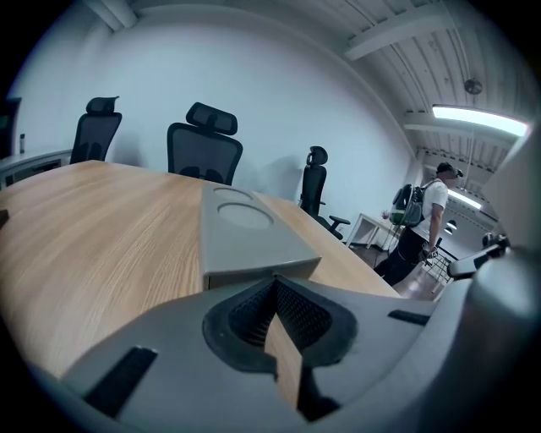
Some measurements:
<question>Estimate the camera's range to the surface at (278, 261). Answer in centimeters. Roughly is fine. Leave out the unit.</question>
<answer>10</answer>
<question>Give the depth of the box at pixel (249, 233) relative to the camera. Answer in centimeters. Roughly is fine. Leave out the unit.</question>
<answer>13</answer>
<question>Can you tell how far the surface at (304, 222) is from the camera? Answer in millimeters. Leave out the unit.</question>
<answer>443</answer>
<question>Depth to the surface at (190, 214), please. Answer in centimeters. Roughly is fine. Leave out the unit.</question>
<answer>25</answer>
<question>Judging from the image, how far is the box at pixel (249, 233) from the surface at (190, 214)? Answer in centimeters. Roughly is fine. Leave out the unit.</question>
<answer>19</answer>
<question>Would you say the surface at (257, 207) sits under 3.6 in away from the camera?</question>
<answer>no</answer>
